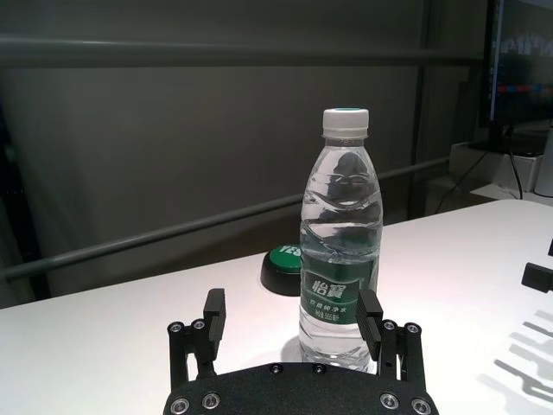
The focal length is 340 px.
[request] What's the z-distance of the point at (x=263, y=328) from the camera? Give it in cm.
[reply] 36.5
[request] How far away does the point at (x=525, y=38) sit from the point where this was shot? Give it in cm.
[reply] 91.1
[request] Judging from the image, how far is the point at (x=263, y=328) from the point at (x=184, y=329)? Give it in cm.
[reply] 23.3
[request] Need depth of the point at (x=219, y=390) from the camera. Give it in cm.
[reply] 10.0
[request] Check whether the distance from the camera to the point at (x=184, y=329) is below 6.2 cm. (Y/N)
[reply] N
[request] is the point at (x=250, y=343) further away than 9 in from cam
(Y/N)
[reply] Y
